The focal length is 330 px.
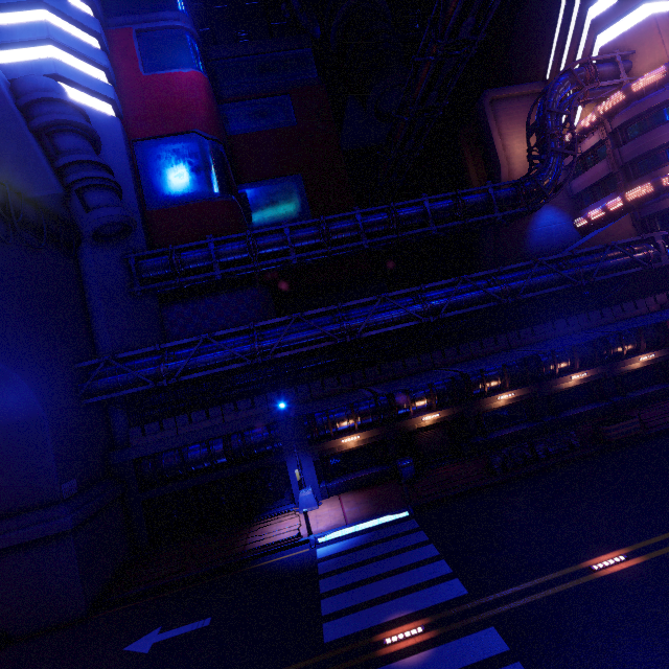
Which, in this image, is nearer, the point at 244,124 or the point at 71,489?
the point at 71,489

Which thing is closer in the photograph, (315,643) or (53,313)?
(315,643)

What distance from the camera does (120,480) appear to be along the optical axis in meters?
18.2

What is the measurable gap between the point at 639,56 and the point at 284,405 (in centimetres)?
3802

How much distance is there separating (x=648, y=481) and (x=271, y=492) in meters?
17.8

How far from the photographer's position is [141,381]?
1766 centimetres

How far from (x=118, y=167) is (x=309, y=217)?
16118 millimetres

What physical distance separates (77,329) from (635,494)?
2704 centimetres

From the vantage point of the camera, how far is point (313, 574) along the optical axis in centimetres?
1298

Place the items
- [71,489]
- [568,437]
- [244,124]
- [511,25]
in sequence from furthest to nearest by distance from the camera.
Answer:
[511,25] > [244,124] > [568,437] > [71,489]

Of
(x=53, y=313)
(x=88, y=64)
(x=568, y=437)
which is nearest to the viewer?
(x=53, y=313)

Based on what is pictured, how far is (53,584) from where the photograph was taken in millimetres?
13766

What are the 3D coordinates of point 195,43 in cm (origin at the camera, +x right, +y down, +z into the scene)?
(-1097, -2305, 2648)

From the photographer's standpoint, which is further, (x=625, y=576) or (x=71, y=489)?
(x=71, y=489)

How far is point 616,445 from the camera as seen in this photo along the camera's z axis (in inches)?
679

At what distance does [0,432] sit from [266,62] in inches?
1520

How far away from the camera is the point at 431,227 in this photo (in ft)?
76.9

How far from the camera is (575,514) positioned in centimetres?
1270

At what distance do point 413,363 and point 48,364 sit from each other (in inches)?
740

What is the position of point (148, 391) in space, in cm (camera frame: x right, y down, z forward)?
(-1051, 323, 1895)

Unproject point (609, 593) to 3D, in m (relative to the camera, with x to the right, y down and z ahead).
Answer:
(7.46, 7.01, 9.06)

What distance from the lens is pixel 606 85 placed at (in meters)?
28.0

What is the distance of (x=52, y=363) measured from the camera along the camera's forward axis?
1585cm
